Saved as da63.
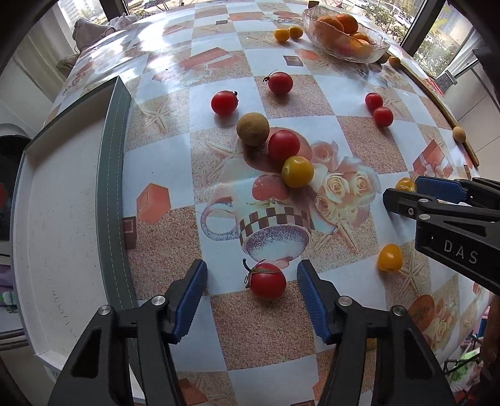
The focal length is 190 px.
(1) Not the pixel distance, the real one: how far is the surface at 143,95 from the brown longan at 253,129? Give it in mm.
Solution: about 143 mm
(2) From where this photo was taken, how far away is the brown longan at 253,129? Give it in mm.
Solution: about 124 mm
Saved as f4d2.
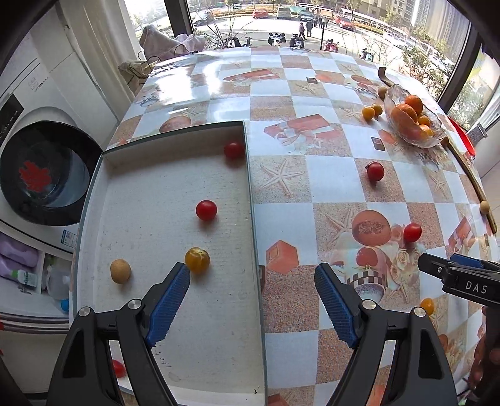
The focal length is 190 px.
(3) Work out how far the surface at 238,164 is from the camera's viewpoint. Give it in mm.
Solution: about 216 mm
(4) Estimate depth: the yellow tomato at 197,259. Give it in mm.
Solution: about 156 mm
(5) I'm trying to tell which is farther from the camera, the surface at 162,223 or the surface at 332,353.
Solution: the surface at 162,223
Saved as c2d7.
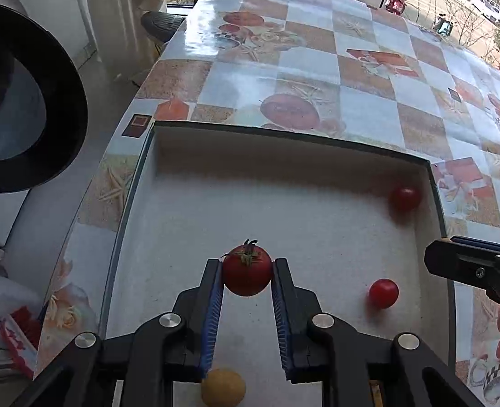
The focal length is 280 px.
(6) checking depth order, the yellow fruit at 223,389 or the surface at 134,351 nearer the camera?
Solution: the surface at 134,351
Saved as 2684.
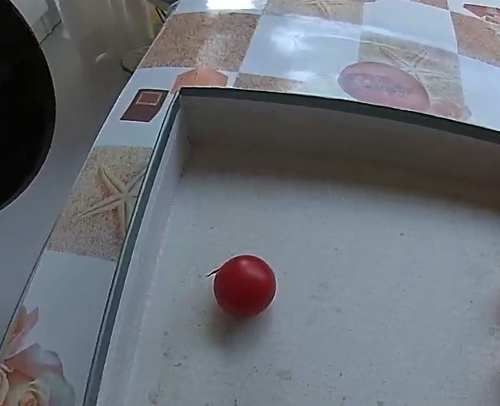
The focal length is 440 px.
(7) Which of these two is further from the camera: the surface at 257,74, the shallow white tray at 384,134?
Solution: the surface at 257,74
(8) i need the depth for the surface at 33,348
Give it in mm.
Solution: about 164 mm
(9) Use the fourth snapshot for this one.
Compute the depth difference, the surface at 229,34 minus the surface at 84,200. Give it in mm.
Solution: about 65 mm
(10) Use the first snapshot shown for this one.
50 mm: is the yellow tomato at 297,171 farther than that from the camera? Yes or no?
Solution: yes
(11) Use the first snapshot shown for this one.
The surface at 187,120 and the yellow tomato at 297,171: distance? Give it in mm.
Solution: about 106 mm
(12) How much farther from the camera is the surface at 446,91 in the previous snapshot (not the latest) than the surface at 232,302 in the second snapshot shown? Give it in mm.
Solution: 128 mm
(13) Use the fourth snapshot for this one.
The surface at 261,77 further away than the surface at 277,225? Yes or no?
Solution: yes
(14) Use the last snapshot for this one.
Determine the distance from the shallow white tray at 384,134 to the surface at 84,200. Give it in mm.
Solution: about 143 mm
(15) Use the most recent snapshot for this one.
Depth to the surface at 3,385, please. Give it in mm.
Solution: about 155 mm
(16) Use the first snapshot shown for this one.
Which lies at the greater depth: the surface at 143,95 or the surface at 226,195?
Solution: the surface at 143,95
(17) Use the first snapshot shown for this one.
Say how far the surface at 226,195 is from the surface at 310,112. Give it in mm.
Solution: about 107 mm
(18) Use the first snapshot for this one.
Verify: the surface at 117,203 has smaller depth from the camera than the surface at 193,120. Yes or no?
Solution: yes
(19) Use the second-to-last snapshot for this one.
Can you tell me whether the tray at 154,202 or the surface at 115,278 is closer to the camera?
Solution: the surface at 115,278
